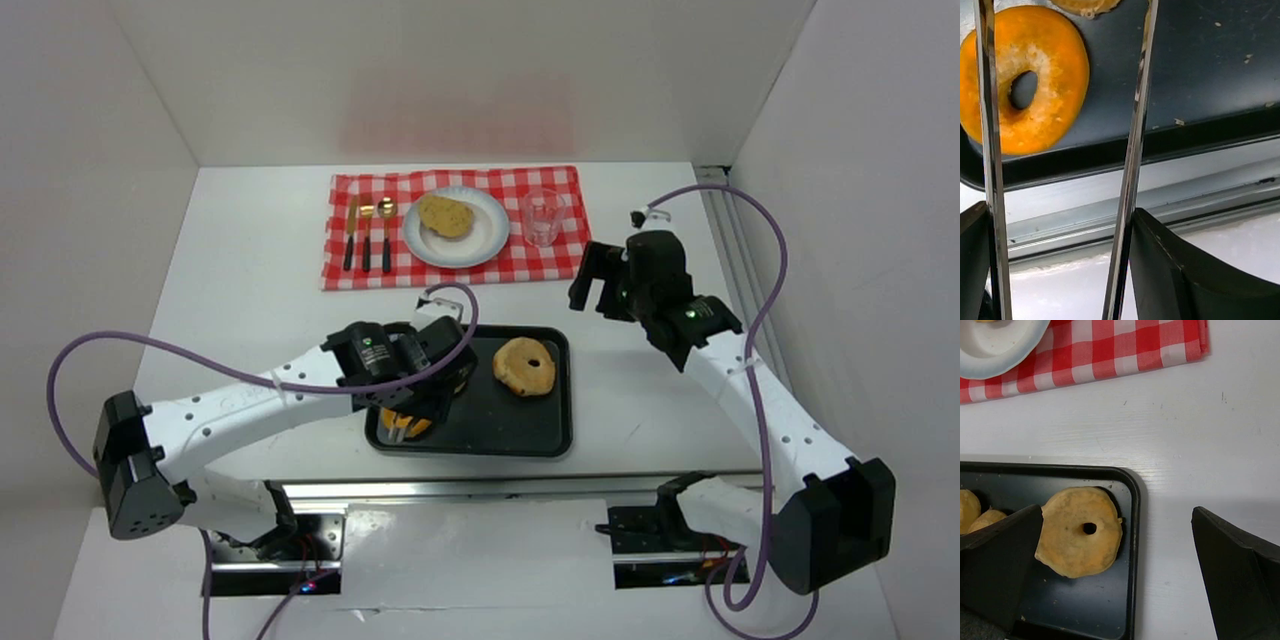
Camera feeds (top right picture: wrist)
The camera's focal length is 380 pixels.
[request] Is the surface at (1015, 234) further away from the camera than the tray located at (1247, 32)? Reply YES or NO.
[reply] YES
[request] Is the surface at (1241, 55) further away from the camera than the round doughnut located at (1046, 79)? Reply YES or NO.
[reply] YES
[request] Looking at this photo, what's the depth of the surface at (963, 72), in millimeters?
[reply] 225 millimeters
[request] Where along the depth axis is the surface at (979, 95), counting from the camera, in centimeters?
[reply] 22.9 centimeters
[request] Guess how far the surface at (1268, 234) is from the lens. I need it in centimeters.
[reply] 31.2 centimeters
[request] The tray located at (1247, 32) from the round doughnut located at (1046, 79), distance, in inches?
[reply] 5.4 inches
